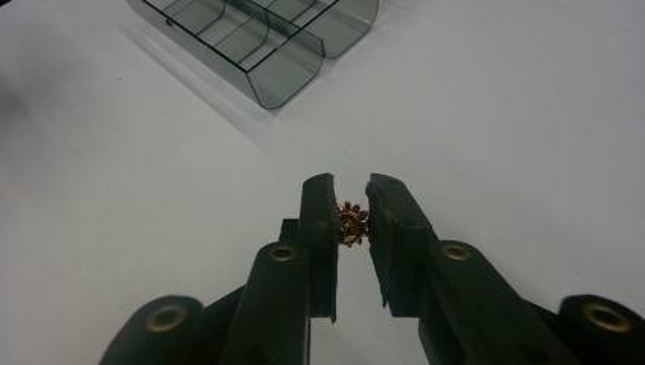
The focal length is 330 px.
How far is point (239, 55) from where the picture was taken? 0.261 m
Please report the distance between the lens and point (551, 230). 0.171 m
Tell me whether point (589, 238) is closer to the camera than point (607, 133). (yes/no) yes
Give me the range from the camera to point (552, 242). 0.169 m
